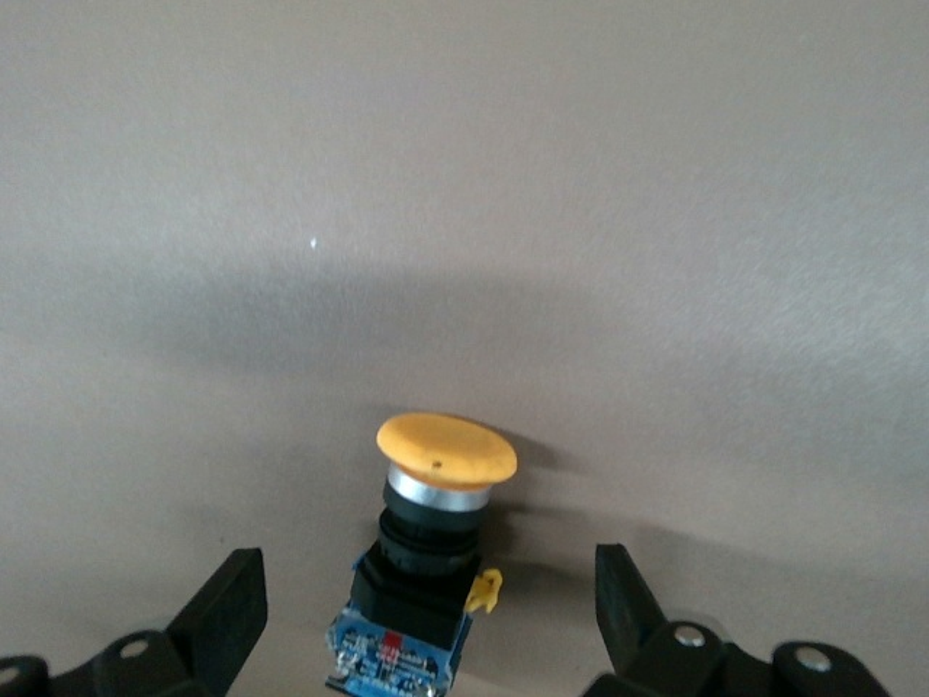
Query: how far left-right is the button seen at (436, 559) relative to the hand
(in centimeters) Use a full sentence.
Result: The side offset from the fingertips to the button seen at (436, 559) works out to 0.2 centimeters to the right.
